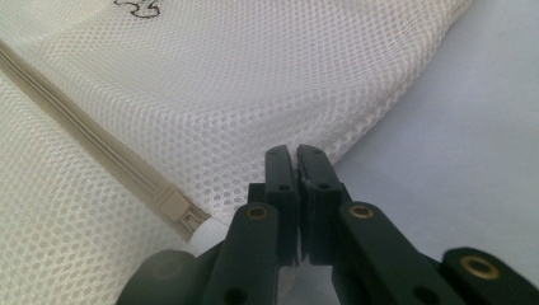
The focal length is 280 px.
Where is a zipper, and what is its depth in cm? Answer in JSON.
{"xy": [159, 193], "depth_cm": 10.4}
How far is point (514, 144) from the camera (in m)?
0.125
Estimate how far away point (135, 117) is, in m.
0.137
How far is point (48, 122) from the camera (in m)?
0.149
